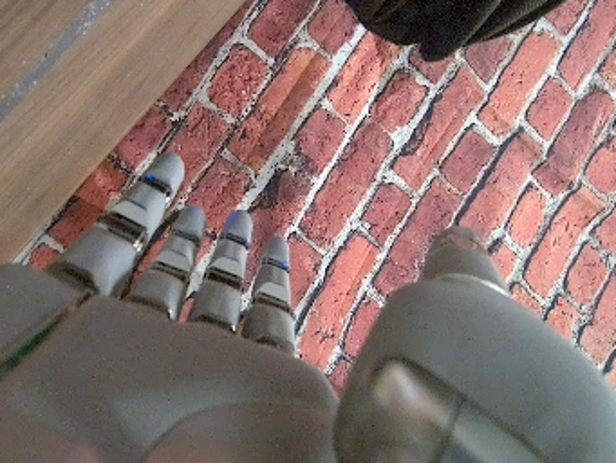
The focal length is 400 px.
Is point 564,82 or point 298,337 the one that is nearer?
point 298,337

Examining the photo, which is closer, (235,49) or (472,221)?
(235,49)

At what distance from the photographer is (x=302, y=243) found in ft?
1.785

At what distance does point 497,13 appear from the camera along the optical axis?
0.170 m

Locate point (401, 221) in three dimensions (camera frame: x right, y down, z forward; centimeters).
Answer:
(13.3, -1.3, 60.7)

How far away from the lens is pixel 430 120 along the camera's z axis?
619 mm

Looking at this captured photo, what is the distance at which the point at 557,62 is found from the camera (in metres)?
0.679

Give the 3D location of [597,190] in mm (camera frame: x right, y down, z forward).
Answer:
(457, -60, 700)

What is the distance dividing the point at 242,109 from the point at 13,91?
31.1 cm

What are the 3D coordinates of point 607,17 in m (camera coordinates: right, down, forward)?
(0.476, -0.319, 0.702)

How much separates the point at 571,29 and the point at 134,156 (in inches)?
27.41

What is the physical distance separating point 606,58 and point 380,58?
387mm

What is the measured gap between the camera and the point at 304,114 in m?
0.550

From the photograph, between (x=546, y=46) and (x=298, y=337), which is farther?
(x=546, y=46)

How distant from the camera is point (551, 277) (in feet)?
2.234

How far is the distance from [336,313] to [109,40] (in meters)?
0.402

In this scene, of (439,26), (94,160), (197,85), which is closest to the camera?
(439,26)

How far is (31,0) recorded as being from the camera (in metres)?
0.205

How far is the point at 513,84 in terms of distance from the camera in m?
0.656

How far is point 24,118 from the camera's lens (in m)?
0.277

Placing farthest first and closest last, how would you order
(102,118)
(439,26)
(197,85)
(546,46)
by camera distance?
(546,46)
(197,85)
(102,118)
(439,26)

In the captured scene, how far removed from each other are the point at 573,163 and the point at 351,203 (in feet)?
1.248

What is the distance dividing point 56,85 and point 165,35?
13.8 cm
